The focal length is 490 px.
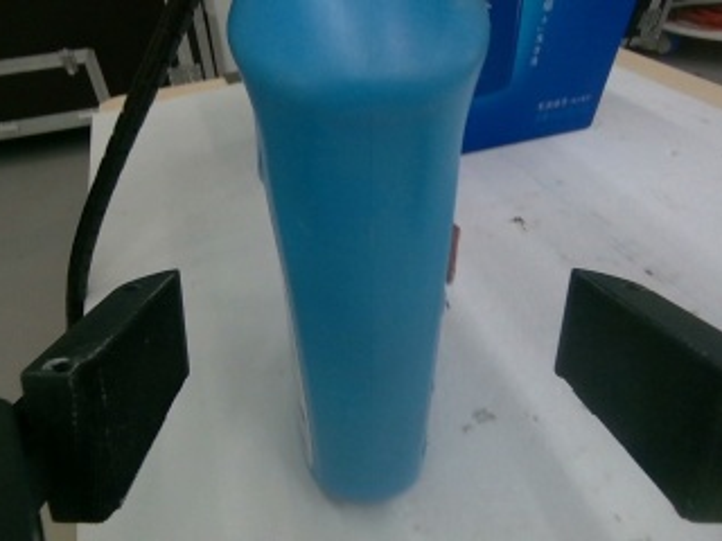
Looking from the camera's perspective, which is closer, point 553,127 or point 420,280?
point 420,280

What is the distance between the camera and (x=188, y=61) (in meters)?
1.538

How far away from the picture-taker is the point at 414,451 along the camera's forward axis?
16.1 centimetres

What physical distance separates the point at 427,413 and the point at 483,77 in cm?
25.8

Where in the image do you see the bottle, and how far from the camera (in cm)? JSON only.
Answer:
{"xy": [362, 226], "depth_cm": 9.7}

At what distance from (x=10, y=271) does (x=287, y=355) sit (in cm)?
134.3

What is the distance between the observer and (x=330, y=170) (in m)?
0.088

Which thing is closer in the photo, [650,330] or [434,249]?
[650,330]

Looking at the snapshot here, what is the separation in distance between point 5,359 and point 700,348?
127.6cm

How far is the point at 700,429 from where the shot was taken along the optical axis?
0.072m

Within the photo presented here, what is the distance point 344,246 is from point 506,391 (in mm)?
146

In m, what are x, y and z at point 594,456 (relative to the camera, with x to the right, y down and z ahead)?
(0.090, 0.072, 0.195)

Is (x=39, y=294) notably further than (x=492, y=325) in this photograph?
Yes

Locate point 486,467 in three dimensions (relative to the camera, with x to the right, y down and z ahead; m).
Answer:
(0.048, 0.076, 0.191)

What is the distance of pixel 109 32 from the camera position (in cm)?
144.3

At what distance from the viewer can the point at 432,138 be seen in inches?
3.46

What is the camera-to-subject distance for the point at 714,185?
33.7 cm

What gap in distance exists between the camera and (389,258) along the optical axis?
10.3 centimetres
